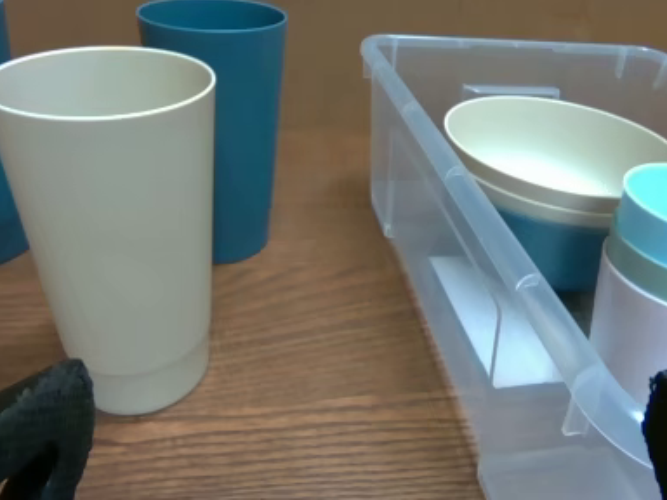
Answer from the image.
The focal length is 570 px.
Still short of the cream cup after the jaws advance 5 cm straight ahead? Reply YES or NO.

YES

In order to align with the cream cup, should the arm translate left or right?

left

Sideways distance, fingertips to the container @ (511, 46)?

right 11.6 cm

